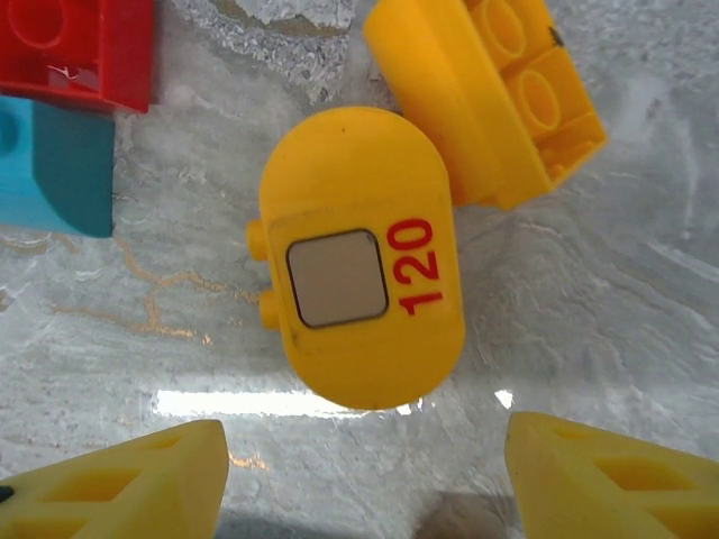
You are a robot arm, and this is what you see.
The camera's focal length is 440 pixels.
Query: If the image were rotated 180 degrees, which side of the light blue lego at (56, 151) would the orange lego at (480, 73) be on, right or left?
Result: left
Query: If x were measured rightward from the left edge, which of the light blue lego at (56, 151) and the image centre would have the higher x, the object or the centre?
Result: the centre
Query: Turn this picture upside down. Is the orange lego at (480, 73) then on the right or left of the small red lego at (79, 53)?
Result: left
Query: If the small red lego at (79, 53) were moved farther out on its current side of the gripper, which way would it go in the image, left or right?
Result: left
